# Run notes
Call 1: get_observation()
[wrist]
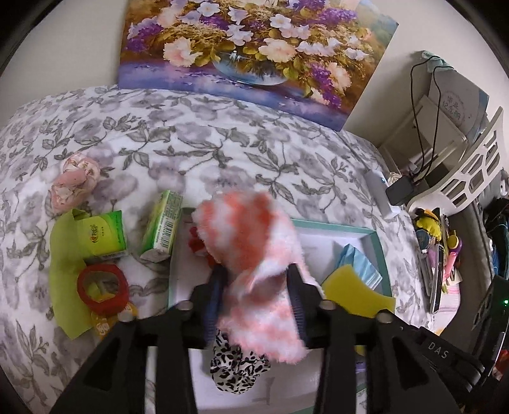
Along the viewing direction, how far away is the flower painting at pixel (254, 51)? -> ~29.5 cm.
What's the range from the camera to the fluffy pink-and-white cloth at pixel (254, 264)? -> ~11.0 cm.
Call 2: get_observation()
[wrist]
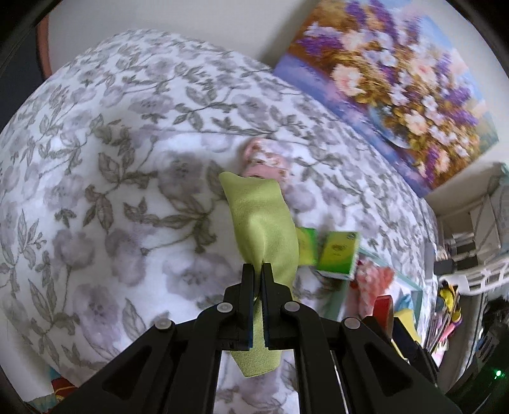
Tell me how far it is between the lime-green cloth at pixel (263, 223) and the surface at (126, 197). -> ~16.8 cm.
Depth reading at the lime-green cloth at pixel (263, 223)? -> ~12.1 cm.
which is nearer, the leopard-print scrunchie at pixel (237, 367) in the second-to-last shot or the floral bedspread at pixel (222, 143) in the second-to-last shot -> The leopard-print scrunchie.
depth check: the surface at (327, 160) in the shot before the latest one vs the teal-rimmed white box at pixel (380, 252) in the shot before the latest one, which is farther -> The surface at (327, 160) in the shot before the latest one.
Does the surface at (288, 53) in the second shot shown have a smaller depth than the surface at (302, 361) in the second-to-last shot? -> No.
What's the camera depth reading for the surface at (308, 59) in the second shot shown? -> ~30.8 cm.
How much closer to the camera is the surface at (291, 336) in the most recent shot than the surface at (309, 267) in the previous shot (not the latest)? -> 17.2 cm.
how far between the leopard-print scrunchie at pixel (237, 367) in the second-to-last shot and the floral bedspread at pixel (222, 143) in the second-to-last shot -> ~29.6 cm.
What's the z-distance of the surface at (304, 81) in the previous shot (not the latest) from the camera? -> ~35.5 cm.
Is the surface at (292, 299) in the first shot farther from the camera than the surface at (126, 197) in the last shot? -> No.
